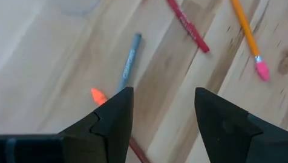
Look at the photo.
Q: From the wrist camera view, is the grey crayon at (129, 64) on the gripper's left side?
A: yes
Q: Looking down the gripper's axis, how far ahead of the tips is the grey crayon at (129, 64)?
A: around 4 in
